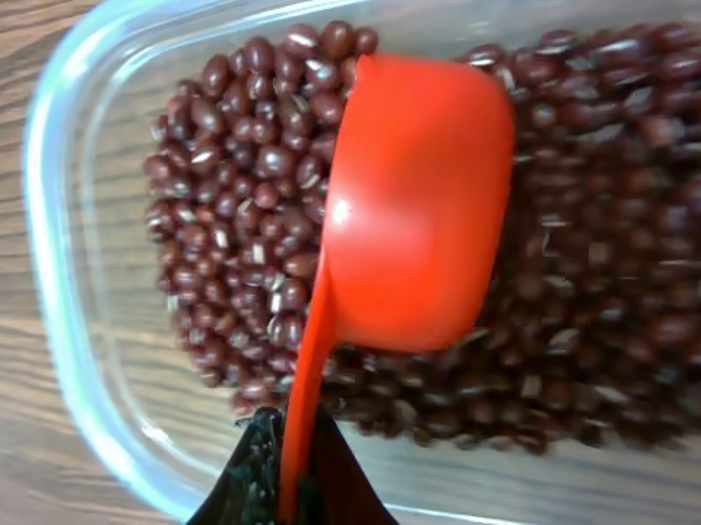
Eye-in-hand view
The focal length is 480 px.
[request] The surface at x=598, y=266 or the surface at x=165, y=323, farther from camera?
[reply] the surface at x=165, y=323
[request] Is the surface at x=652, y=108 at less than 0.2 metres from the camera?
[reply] yes
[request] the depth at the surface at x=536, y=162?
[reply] 0.108 metres
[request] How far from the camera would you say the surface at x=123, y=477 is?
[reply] 0.202 metres
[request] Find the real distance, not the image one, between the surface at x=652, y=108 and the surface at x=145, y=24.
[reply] 0.152 metres
